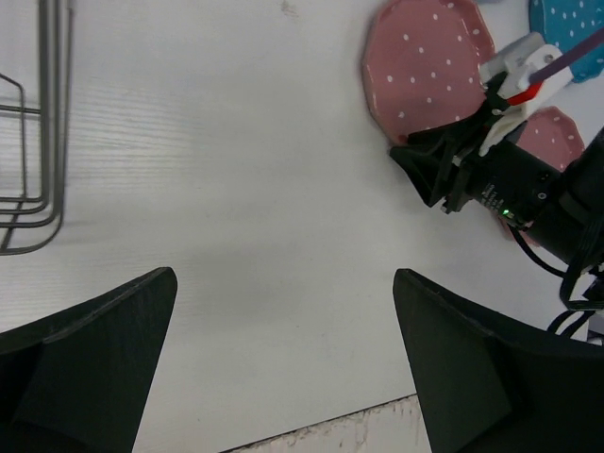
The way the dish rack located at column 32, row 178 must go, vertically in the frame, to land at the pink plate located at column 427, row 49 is up.
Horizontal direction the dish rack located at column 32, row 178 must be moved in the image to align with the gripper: right.
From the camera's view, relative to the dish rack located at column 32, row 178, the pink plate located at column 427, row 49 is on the right.
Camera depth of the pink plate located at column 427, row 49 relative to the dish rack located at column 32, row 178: farther.
